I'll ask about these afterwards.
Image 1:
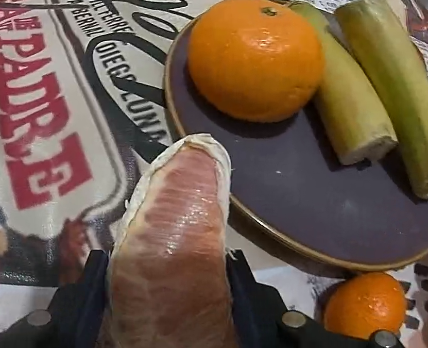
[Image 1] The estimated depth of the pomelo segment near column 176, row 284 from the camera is 95 mm.
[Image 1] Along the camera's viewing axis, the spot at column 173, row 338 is 90 mm out.
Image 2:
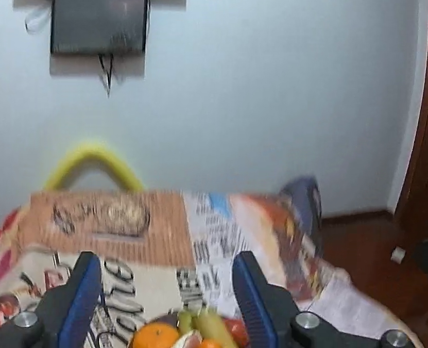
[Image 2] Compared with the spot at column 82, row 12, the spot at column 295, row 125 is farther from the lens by 607 mm.
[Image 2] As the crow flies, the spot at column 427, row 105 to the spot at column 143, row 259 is 2141 mm.
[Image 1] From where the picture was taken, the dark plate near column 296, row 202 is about 142 mm away.
